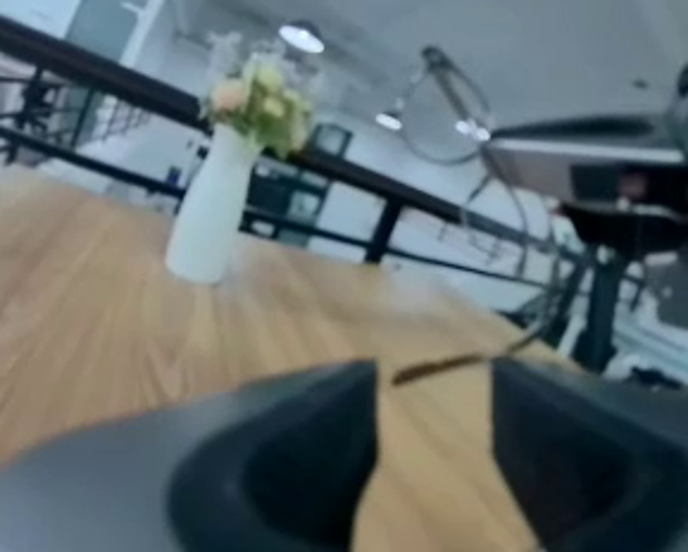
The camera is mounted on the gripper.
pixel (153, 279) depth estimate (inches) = 20.3
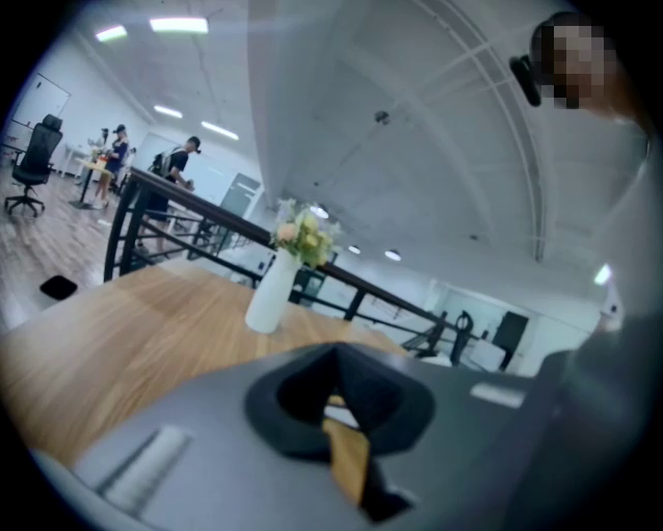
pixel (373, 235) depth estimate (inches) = 225.8
